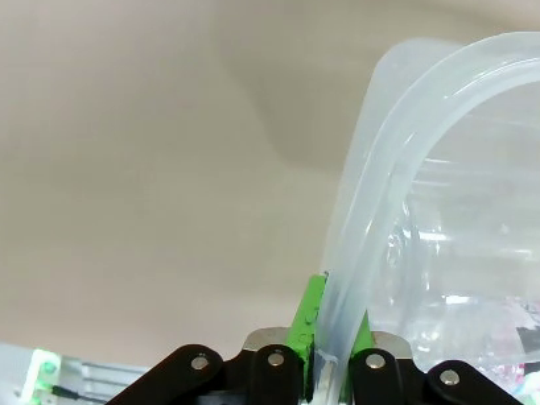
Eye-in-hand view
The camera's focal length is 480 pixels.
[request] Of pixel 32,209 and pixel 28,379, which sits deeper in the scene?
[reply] pixel 28,379
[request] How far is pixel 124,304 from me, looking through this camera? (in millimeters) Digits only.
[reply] 341
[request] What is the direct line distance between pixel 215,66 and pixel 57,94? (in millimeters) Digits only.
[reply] 98
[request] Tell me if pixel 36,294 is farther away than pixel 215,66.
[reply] Yes
